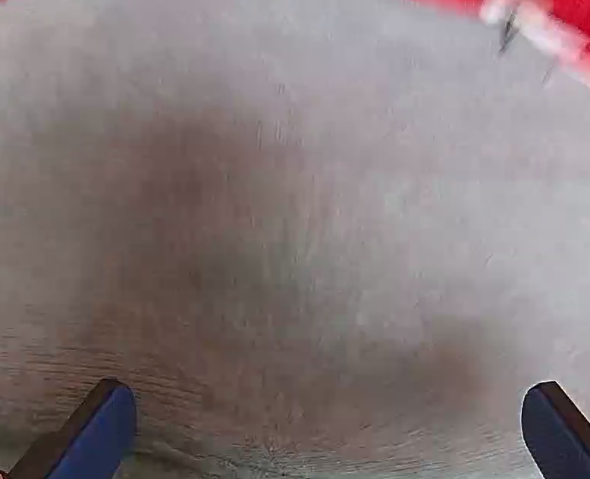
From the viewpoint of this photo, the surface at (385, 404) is 11.5cm away.
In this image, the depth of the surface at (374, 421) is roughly 11.3cm.
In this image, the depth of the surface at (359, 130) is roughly 15.4cm.
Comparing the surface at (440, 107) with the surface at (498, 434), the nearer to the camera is the surface at (498, 434).
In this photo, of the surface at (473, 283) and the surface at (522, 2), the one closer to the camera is the surface at (473, 283).
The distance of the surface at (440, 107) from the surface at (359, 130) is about 4.3cm.
